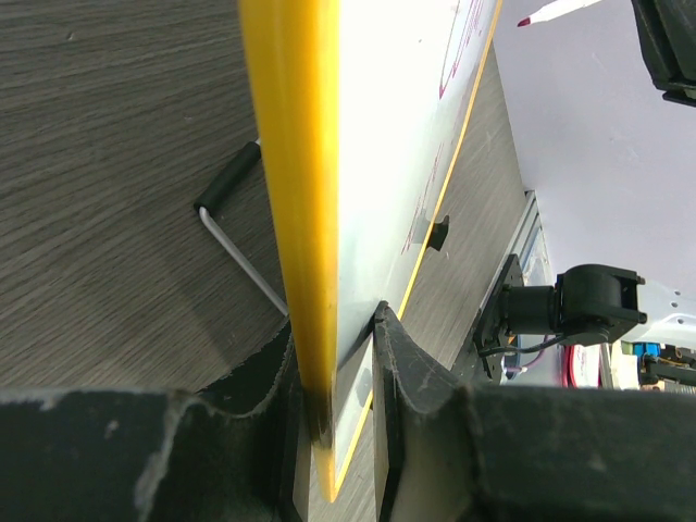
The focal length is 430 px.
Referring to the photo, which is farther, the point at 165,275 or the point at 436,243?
the point at 436,243

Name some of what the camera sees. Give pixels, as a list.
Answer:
- black-tipped wire leg (228, 179)

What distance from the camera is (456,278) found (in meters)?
0.457

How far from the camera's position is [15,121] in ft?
0.485

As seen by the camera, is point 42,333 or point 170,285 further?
point 170,285

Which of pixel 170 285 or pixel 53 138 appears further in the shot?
pixel 170 285

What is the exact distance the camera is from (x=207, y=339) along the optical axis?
205mm

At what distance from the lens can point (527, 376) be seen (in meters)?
0.644

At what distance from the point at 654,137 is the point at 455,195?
0.374 meters

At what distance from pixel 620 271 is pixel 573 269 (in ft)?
0.155

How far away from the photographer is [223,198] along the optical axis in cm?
21.3

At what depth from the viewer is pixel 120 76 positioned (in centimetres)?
17.8

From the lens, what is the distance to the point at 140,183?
18.3 centimetres

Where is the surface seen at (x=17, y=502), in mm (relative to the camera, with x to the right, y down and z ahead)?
(-23, 16, 29)

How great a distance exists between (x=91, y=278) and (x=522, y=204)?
26.27 inches

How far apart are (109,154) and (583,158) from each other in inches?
27.18

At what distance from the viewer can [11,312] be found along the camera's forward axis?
14.3 cm

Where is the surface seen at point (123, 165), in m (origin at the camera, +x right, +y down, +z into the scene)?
(-0.094, -0.041, 0.177)
